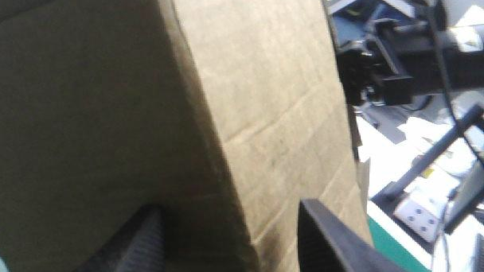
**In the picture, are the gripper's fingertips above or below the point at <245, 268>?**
Above.

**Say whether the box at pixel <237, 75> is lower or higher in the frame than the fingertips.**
Higher.

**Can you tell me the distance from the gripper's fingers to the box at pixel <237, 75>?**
Roughly 1.9 inches.

